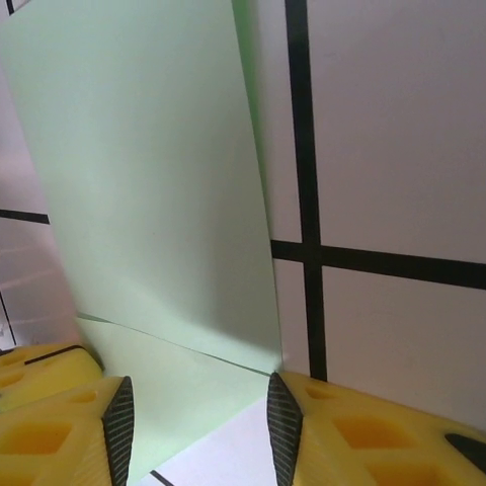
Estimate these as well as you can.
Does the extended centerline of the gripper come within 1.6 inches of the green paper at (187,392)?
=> Yes
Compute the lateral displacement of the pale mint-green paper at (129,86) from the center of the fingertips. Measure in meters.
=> Left by 0.018 meters
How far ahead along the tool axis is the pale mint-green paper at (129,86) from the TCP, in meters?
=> ~0.037 meters
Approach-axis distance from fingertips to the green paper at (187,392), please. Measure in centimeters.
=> ~2.1 centimeters
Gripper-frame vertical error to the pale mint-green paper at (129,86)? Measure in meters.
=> Up by 0.064 meters
